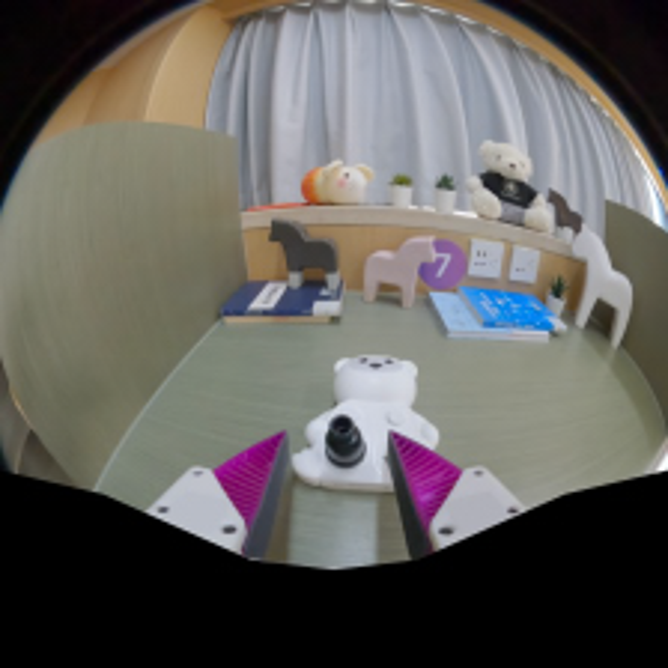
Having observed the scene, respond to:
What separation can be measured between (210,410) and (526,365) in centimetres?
47.0

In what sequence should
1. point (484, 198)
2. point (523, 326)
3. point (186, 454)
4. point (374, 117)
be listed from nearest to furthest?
point (186, 454) → point (523, 326) → point (484, 198) → point (374, 117)

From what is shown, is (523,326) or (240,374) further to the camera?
(523,326)

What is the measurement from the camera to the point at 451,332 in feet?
1.36

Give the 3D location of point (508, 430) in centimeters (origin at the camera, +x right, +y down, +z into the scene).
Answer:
(20.2, 11.4, 23.7)

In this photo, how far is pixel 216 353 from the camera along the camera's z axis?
39.7 cm

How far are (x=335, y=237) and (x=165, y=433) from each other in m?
0.49

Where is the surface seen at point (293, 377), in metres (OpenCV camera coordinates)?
(-0.055, 0.059, 0.345)

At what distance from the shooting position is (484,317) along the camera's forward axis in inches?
16.74

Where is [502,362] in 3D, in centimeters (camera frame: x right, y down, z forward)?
(26.6, 4.6, 35.0)

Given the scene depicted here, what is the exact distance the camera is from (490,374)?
1.077 feet

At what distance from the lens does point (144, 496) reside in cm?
16.7

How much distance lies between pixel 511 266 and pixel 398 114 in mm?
735

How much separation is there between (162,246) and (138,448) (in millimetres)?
283

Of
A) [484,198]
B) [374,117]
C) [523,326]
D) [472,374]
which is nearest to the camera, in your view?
[472,374]

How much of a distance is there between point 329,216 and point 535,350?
49.6 cm

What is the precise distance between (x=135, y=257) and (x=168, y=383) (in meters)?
0.19

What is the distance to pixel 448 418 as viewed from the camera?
267 mm

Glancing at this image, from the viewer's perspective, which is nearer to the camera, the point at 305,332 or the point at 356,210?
the point at 305,332

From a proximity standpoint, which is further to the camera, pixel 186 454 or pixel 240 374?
pixel 240 374

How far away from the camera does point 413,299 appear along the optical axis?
0.52 metres

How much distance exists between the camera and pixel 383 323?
0.47 meters

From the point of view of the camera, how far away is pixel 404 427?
0.21 metres
